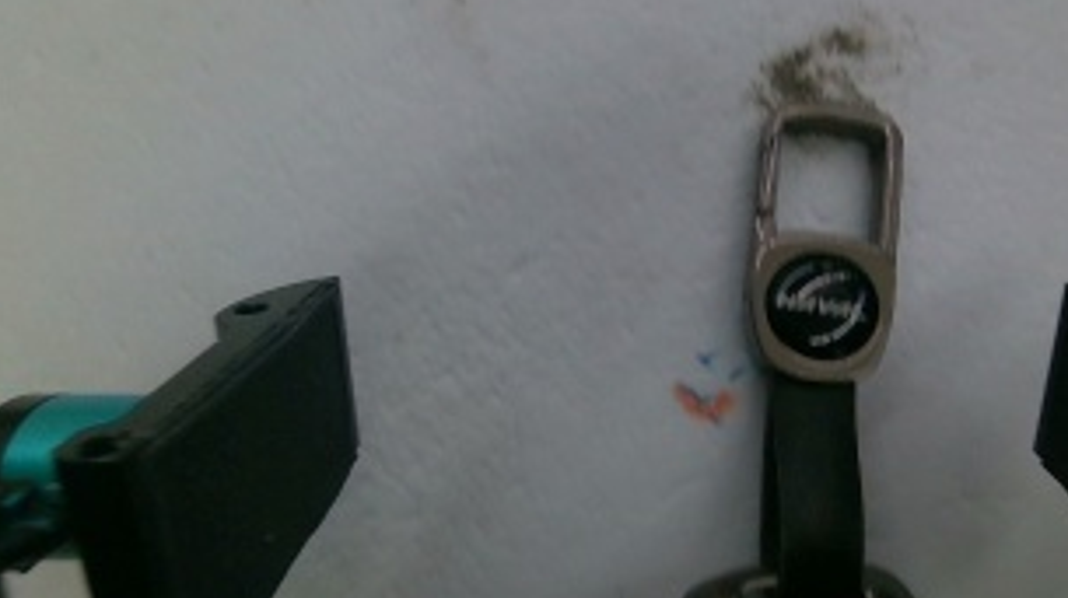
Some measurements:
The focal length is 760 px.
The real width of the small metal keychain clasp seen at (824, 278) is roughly 23 millimetres.
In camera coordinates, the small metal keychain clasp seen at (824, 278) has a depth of 111 millimetres.
